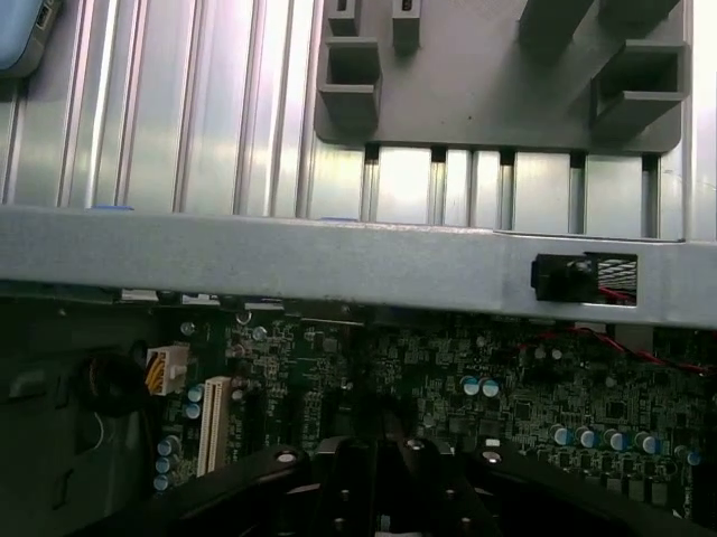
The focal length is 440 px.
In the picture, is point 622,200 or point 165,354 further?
point 622,200

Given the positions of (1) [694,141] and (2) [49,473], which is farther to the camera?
(1) [694,141]

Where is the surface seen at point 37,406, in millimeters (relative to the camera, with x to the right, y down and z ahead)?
(-125, 52, 170)

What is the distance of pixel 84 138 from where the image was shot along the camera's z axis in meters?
0.288

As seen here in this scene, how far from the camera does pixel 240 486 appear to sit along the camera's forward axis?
0.088 meters

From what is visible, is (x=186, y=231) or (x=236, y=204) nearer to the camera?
(x=186, y=231)

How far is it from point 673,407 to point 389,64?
244 mm

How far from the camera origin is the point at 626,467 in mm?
216

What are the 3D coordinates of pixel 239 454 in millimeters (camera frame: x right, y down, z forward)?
(-64, 98, 238)

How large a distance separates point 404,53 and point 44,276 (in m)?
0.239

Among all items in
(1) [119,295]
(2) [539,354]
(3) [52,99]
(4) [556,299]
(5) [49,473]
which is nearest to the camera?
(4) [556,299]

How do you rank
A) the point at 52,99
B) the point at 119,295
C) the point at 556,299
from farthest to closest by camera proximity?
the point at 52,99
the point at 119,295
the point at 556,299

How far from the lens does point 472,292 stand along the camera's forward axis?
8.6 cm

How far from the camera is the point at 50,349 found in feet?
0.574

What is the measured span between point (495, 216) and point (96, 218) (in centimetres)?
21.4

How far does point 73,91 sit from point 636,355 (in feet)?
1.235

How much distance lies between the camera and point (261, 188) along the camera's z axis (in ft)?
0.900

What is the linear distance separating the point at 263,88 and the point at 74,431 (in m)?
0.217

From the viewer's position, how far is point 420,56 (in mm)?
266

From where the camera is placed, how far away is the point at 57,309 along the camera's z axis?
17.6 cm

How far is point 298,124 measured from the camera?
276 mm

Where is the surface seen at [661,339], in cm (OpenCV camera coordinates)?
(15.4, 3.4, 22.1)
